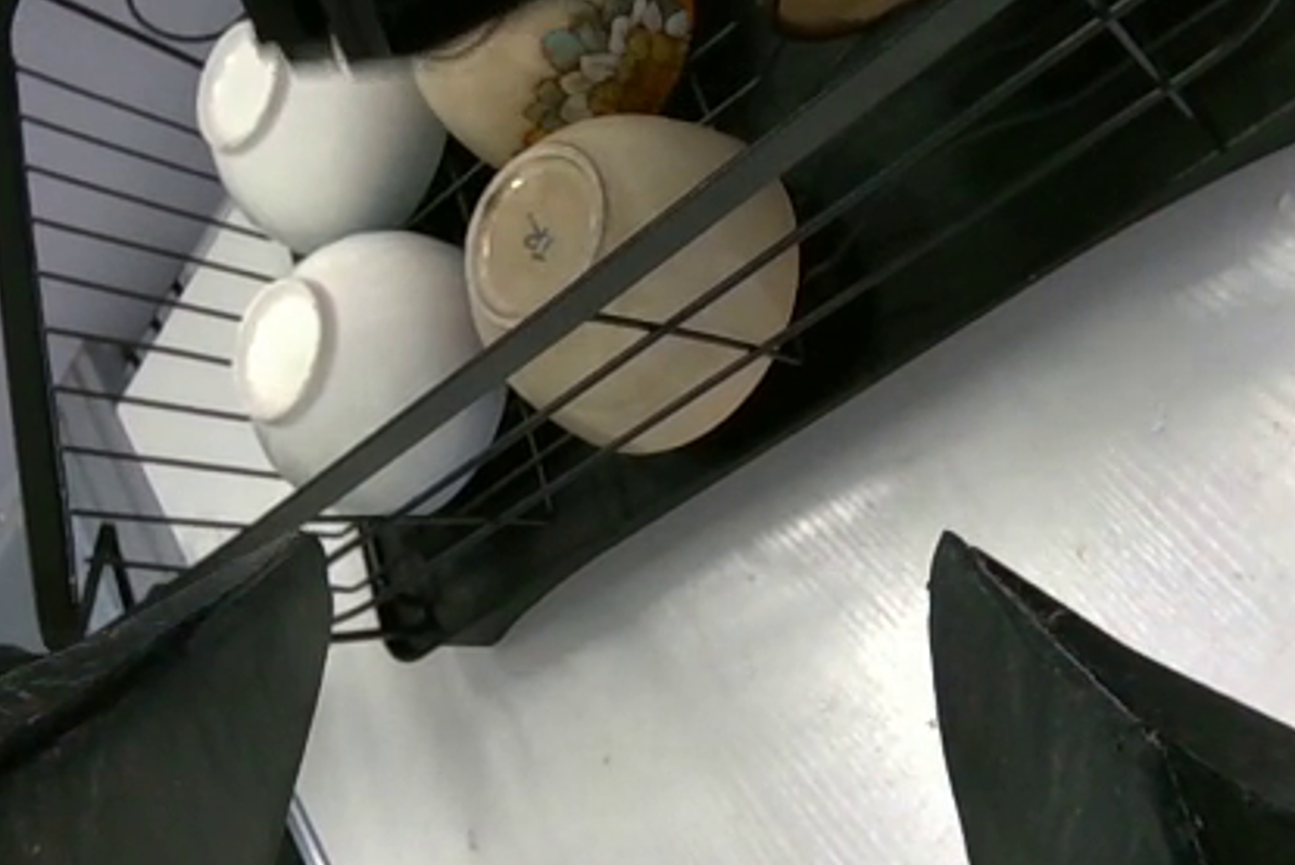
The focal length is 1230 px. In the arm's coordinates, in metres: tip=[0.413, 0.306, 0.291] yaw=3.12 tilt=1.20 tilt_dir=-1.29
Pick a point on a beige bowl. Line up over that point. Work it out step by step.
Beige bowl: at (597, 48)
Going straight down, the gripper lands at: (1219, 643)
Gap right in the image ≈ -0.161 m
Gap up in the image ≈ 0.204 m
Image right, in the arm's axes = (cos(yaw), sin(yaw)) = (cos(3.12), sin(3.12)) = (-1.000, 0.022)
Image up, in the arm's axes = (-sin(yaw), cos(yaw)) = (-0.022, -1.000)
Move = gap right * image right + gap up * image up = -0.161 * (-1.000, 0.022) + 0.204 * (-0.022, -1.000) = (0.157, -0.208) m
Goal = tip + move = (0.413, 0.306) + (0.157, -0.208) = (0.570, 0.098) m
Distance to move = sqrt(0.157^2 + (-0.208)^2) = 0.261 m
Lined up before moving (within 0.02 m)? 0.261 >= 0.02, so no
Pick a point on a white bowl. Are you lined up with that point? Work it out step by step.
White bowl: at (326, 148)
Going straight down, the gripper lands at: (1219, 643)
Gap right in the image ≈ -0.295 m
Gap up in the image ≈ 0.200 m
Image right, in the arm's axes = (cos(yaw), sin(yaw)) = (cos(3.12), sin(3.12)) = (-1.000, 0.022)
Image up, in the arm's axes = (-sin(yaw), cos(yaw)) = (-0.022, -1.000)
Move = gap right * image right + gap up * image up = -0.295 * (-1.000, 0.022) + 0.200 * (-0.022, -1.000) = (0.291, -0.206) m
Goal = tip + move = (0.413, 0.306) + (0.291, -0.206) = (0.704, 0.100) m
Distance to move = sqrt(0.291^2 + (-0.206)^2) = 0.357 m
Lined up (within 0.02 m)? 0.357 >= 0.02, so no
